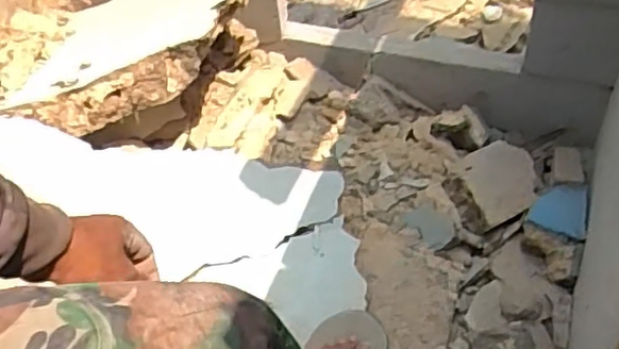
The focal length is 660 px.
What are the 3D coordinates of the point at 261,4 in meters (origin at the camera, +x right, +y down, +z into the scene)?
(-0.124, -0.436, 1.704)

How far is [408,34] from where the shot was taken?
6.710ft

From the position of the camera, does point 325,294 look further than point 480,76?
No

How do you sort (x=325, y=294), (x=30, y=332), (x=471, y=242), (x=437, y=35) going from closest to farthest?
(x=30, y=332), (x=325, y=294), (x=471, y=242), (x=437, y=35)

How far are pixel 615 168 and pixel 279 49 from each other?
896 mm

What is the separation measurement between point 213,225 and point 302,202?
18.4 cm

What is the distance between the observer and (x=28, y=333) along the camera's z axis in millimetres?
431

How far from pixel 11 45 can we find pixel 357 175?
0.839 metres

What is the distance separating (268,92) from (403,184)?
0.404 m

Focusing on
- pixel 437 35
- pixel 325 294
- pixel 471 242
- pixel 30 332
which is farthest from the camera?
pixel 437 35

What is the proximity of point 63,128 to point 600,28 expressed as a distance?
3.812ft

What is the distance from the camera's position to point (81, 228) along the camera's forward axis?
22.34 inches

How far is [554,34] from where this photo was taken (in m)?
1.518

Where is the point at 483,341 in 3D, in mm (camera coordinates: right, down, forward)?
(312, 298, 1188)

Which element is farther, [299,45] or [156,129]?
[299,45]

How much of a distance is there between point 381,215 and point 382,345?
584mm

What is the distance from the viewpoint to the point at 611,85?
4.968 ft

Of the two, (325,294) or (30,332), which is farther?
(325,294)

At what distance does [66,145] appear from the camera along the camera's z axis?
4.260 ft

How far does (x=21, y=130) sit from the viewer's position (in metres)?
1.295

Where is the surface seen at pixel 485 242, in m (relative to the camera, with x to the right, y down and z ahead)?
(0.376, 0.144, 1.418)

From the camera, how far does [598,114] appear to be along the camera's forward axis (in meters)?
1.561

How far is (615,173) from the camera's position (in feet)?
4.936
